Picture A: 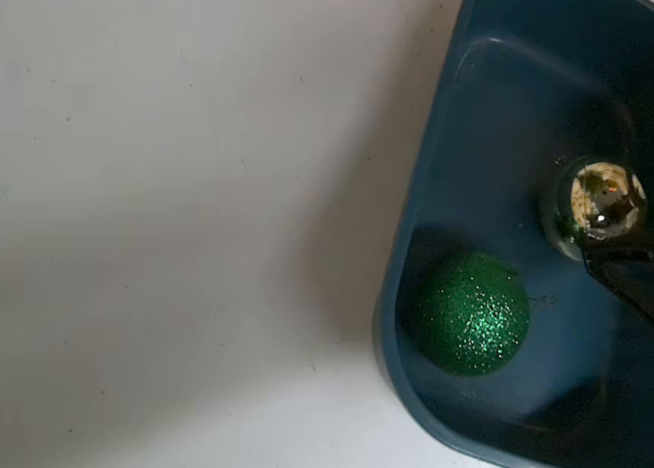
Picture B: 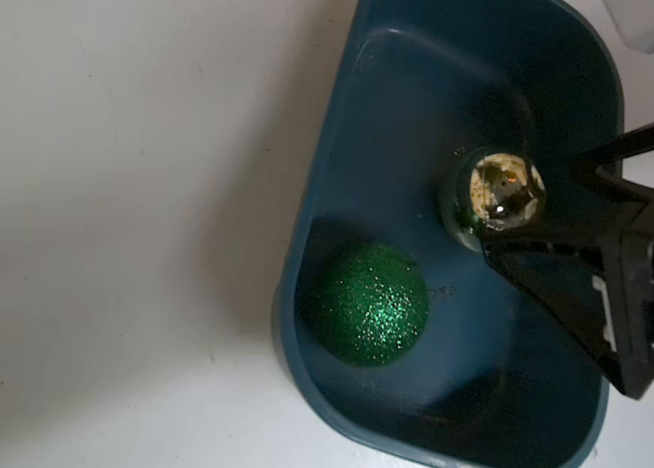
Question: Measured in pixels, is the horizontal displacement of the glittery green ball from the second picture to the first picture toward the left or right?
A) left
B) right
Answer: B

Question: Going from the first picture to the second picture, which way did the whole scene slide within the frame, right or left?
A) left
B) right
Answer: A

